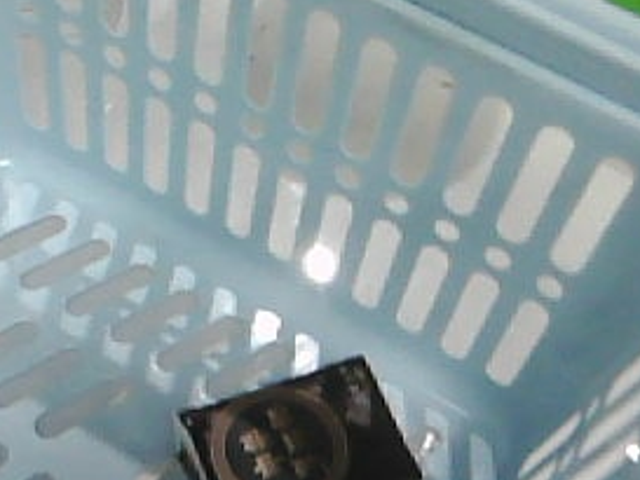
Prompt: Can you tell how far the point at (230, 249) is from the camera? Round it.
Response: approx. 45 centimeters

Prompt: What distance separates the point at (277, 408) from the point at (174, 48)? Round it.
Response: approx. 13 centimeters

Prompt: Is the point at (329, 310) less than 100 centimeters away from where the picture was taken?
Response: yes

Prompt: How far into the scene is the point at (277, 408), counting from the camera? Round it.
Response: approx. 40 centimeters

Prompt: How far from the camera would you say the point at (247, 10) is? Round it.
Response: approx. 35 centimeters

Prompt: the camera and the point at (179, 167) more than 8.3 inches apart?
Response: yes

